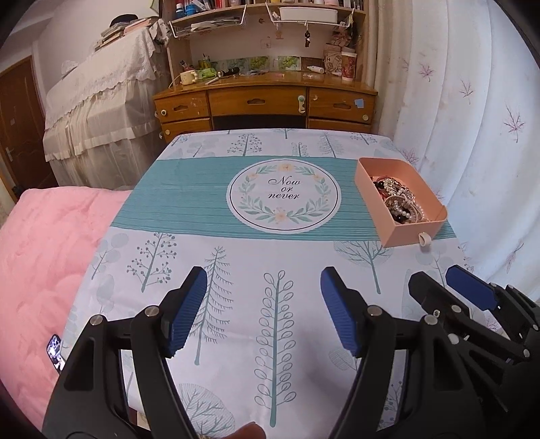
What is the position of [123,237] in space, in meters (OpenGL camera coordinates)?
(-0.253, -0.044, -0.307)

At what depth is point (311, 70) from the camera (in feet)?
3.79

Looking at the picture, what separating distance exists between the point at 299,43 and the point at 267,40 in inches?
8.67

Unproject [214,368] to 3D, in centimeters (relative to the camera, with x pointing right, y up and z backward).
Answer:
(-5.5, -16.7, -17.2)

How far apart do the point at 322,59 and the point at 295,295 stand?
1.47 meters

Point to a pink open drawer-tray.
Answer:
[368, 172]

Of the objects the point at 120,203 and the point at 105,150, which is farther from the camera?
the point at 105,150

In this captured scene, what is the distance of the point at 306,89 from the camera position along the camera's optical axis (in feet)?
2.73

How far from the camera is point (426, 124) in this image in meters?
0.47

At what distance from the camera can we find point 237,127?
3.371ft

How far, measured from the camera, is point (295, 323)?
20.7cm

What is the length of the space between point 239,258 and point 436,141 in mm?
623

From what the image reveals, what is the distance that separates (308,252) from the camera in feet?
0.90

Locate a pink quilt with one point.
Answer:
(40,256)

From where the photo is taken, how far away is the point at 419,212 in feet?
0.98

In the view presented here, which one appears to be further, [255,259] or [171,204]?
[171,204]

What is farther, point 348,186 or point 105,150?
point 105,150

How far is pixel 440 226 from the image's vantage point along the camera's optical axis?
23.7cm

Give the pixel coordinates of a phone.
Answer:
[55,351]

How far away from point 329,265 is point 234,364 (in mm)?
170
